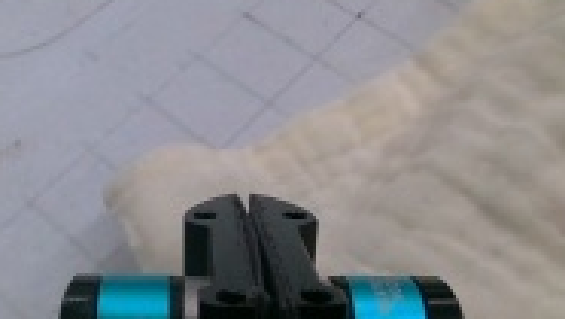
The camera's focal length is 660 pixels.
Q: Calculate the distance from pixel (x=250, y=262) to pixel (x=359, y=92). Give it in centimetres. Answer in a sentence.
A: Measured in 3D, the distance from pixel (x=250, y=262) to pixel (x=359, y=92) is 9.3 centimetres.
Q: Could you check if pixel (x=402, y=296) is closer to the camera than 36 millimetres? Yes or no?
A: No.
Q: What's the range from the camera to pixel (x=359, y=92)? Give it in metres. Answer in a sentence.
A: Pixel (x=359, y=92) appears at a camera distance of 0.173 metres.
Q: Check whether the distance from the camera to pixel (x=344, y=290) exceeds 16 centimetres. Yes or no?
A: No.
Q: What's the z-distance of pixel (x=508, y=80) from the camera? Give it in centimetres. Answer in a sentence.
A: From the lens, pixel (x=508, y=80) is about 16.2 centimetres away.
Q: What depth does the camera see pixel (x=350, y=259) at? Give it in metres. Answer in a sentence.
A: The z-distance from the camera to pixel (x=350, y=259) is 0.130 metres.
